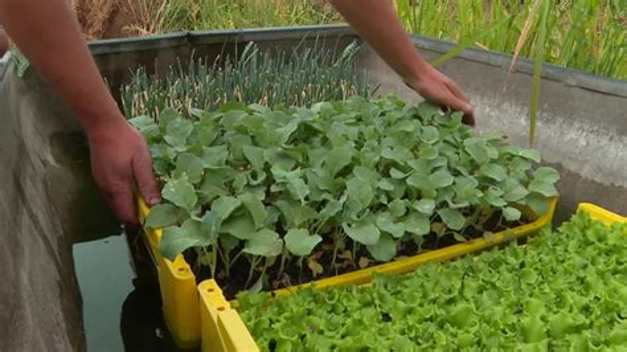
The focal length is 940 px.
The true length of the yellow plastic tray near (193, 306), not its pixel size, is 0.5 metres.
